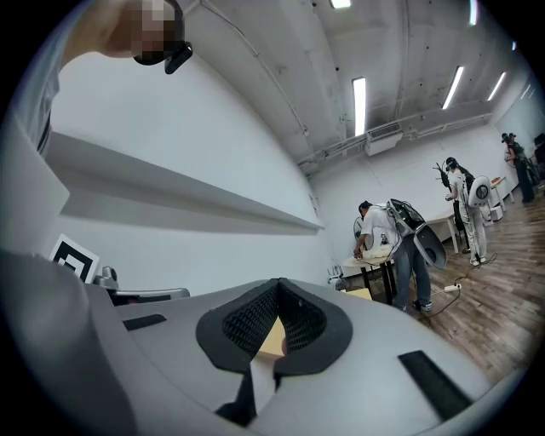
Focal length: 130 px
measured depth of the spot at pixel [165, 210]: 0.417 m
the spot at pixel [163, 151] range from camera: 0.320 m
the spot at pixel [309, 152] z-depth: 2.644 m
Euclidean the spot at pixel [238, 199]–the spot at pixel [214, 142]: 0.331 m
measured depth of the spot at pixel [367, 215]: 1.301 m
